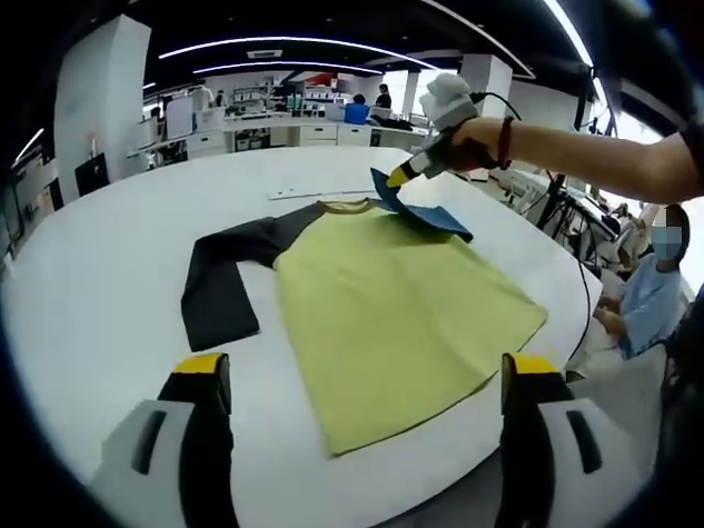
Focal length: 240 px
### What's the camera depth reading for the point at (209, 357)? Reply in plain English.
It's about 9.0 centimetres away.

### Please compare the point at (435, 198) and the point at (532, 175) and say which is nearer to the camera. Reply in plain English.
The point at (435, 198), I think.

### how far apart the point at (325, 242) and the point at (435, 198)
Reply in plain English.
I get 39.3 centimetres.

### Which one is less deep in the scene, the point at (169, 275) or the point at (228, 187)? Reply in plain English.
Should be the point at (169, 275).

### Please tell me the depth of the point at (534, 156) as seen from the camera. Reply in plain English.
Depth: 19.3 centimetres.

